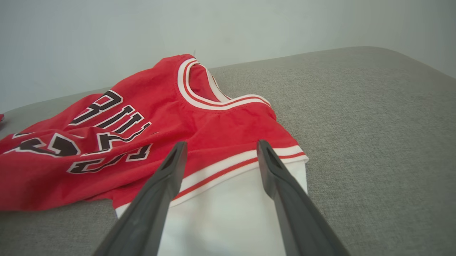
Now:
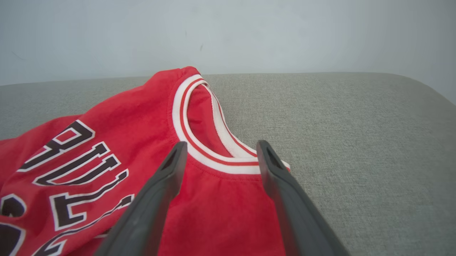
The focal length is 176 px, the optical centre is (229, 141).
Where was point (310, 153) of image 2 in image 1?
[285, 98]
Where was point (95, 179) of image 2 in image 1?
[127, 130]
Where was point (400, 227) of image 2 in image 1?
[355, 126]
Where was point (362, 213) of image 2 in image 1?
[325, 122]
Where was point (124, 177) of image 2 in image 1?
[147, 126]
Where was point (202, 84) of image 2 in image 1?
[197, 63]
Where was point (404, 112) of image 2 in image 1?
[362, 66]
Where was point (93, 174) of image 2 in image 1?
[125, 126]
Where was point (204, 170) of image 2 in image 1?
[206, 112]
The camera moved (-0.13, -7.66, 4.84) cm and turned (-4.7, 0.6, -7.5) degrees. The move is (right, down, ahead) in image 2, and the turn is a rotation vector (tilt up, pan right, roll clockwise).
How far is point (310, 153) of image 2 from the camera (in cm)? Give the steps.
Match in image 1: (285, 98)
Lens distortion: small
With the camera's turn undone = (285, 98) rotated by (4.7, -0.6, 7.5) degrees = (290, 90)
Disparity in y = 90 - 153 = -63 px
Pixels from centre = 90 - 141 = -51 px
Depth = (focal length * move down - pixels from centre * move ahead) / disparity = (176 * (-7.66) - (-51) * 4.84) / (-63) = (-1348.16 - (-246.84)) / (-63) = -1101.32 / (-63) = 17.5 cm
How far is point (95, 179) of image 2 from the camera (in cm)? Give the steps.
Match in image 1: (127, 130)
Lens distortion: small
With the camera's turn undone = (127, 130) rotated by (4.7, -0.6, 7.5) degrees = (127, 102)
Disparity in y = 102 - 179 = -77 px
Pixels from centre = 102 - 141 = -39 px
Depth = (focal length * move down - pixels from centre * move ahead) / disparity = (176 * (-7.66) - (-39) * 4.84) / (-77) = (-1348.16 - (-188.76)) / (-77) = -1159.4 / (-77) = 15.1 cm
